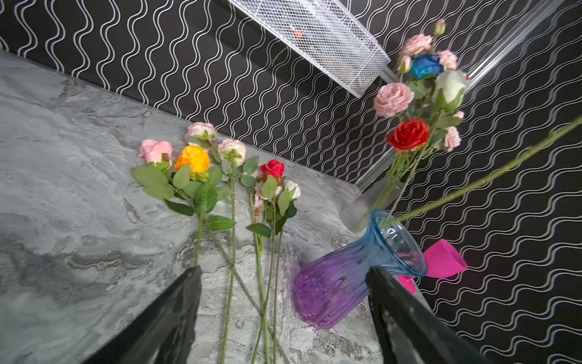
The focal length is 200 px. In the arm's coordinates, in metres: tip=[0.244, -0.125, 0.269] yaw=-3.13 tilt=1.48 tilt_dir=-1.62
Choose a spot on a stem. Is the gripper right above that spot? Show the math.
Stem: pixel (233, 180)
Spot straight below the gripper: below the image
Error right in the image ~ 0.001 m
Error up in the image ~ 0.339 m
Image right, in the arm's axes = (cos(yaw), sin(yaw)) = (cos(-3.13), sin(-3.13)) = (-1.000, -0.012)
Image up, in the arm's axes = (-sin(yaw), cos(yaw)) = (0.012, -1.000)
Move = error right * image right + error up * image up = 0.001 * (-1.000, -0.012) + 0.339 * (0.012, -1.000) = (0.003, -0.339) m
Goal = tip + move = (0.244, -0.125) + (0.003, -0.339) = (0.247, -0.464) m
Length of the move = sqrt(0.003**2 + (-0.339)**2) = 0.339 m
Lined up (within 0.02 m)? 0.339 >= 0.02, so no
